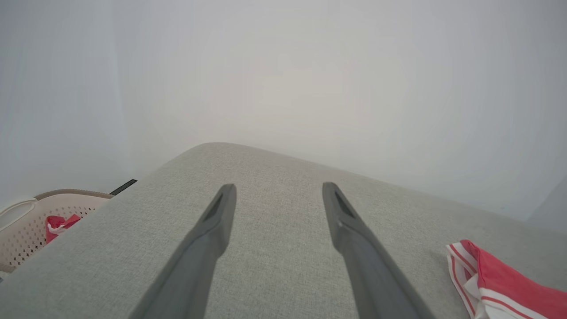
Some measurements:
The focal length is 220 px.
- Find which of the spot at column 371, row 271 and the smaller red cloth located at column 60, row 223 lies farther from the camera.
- the smaller red cloth located at column 60, row 223
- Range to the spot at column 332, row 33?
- 20.0 inches
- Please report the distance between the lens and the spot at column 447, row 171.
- 23.5 inches
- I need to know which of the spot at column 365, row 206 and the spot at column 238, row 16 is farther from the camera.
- the spot at column 238, row 16
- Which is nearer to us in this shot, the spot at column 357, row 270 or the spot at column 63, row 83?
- the spot at column 357, row 270
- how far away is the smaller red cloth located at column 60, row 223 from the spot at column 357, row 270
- 31.4 inches
